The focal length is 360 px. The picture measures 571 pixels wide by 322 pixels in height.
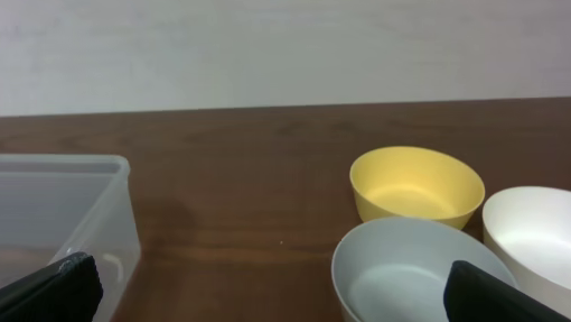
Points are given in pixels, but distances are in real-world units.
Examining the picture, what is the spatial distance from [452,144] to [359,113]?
14.8cm

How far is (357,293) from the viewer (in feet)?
0.971

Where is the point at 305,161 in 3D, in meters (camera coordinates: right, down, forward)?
(0.025, 0.000, 0.471)

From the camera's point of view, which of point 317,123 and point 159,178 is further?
point 317,123

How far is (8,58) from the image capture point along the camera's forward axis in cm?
55.4

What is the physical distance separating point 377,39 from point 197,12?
0.276 meters

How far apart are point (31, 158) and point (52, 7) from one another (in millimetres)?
344

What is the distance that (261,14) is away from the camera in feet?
1.750

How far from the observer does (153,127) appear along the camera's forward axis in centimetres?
56.2

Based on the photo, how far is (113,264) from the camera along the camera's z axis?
28.4cm

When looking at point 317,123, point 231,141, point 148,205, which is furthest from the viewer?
point 317,123

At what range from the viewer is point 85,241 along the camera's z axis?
23.8 cm

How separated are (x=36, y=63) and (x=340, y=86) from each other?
1.627 ft

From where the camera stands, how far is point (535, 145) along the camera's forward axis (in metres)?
0.490

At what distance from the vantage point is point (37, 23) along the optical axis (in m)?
0.528

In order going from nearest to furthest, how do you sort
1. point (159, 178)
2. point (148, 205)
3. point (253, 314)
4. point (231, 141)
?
1. point (253, 314)
2. point (148, 205)
3. point (159, 178)
4. point (231, 141)

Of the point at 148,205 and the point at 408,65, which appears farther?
the point at 408,65

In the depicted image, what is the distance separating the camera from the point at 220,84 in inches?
23.10

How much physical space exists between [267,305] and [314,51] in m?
0.403

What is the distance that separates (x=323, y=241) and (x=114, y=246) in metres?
0.184

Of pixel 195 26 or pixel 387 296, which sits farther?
pixel 195 26

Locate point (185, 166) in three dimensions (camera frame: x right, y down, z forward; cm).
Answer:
(-13.0, 0.7, 46.4)

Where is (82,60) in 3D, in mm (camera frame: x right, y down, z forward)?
(-325, -161, 559)
